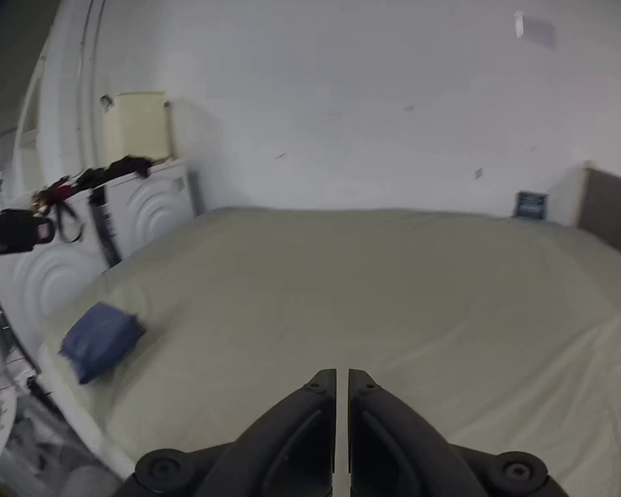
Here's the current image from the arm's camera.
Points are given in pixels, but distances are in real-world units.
Point <463, 438> and point <255, 394>: distance?
27.8 centimetres

Is the gap between the camera and point <394, 376> smaller than 20 centimetres?
Nope

depth of point <272, 450>
The camera is 5.2 centimetres from point <272, 450>.

